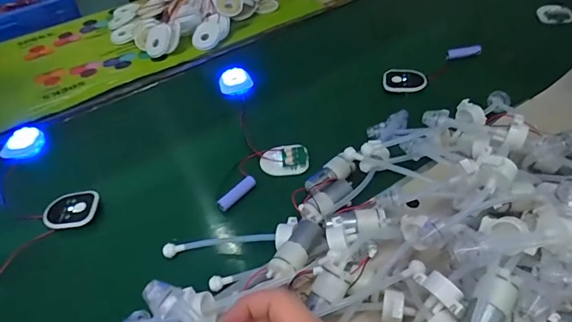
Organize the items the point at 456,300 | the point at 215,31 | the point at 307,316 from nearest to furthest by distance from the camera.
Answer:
the point at 307,316, the point at 456,300, the point at 215,31

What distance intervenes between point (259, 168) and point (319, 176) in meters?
0.082

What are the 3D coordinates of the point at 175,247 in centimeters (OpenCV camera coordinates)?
(-11.3, 8.8, 43.4)

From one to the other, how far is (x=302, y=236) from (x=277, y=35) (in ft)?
1.592

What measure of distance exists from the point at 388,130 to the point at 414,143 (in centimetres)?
7.4

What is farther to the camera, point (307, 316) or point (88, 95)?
point (88, 95)

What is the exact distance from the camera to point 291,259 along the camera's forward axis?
0.369 m

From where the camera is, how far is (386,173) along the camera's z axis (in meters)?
0.450

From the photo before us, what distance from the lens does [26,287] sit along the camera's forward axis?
0.458 m

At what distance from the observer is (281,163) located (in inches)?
20.26

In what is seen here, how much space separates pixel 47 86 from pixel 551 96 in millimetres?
753

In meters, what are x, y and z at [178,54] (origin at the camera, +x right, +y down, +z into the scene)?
(-0.186, -0.185, 0.742)

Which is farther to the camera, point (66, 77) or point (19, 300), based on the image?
point (66, 77)

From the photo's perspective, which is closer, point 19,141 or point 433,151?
point 433,151

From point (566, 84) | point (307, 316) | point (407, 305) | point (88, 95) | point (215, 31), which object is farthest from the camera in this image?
point (215, 31)

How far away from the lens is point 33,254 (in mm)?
473

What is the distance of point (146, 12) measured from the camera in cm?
83.2

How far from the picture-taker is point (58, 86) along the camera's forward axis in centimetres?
68.8

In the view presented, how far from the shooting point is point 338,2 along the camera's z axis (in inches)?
32.14

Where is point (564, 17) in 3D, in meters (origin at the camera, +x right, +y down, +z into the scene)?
(0.455, -0.235, 0.697)

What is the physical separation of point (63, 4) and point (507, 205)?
1098mm

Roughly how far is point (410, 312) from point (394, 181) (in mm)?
147

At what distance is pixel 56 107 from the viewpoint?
25.72 inches
